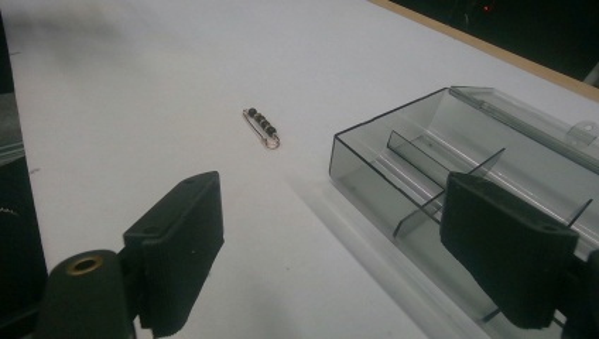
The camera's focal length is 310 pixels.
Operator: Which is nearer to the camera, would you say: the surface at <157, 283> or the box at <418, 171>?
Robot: surface at <157, 283>
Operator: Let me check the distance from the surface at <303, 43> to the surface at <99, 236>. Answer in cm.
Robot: 31.7
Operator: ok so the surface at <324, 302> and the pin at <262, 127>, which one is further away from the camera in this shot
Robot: pin at <262, 127>
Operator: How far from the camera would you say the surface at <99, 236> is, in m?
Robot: 0.176
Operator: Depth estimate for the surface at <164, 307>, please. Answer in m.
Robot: 0.065
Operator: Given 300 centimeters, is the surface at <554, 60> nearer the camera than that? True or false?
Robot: true
